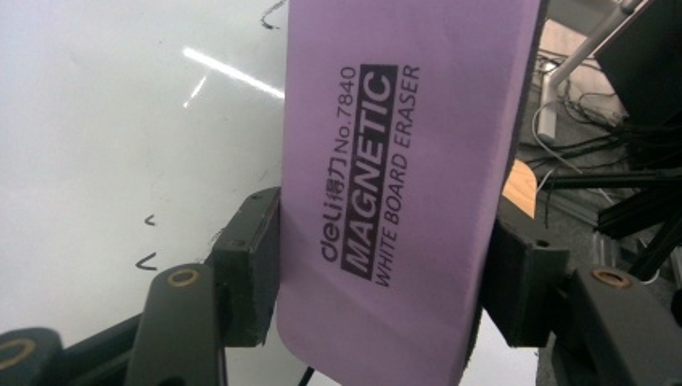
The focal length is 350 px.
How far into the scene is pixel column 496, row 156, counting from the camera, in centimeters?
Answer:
Roughly 6.2 cm from the viewpoint.
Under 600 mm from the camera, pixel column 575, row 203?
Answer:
No.
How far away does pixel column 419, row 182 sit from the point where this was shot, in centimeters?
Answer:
Estimated at 6.9 cm.
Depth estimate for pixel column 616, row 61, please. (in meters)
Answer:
I'd estimate 1.520 m.
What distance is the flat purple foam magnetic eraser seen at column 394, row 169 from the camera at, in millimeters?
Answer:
Close to 70 mm.
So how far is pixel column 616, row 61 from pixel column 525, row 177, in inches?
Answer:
I'd say 62.6 in.
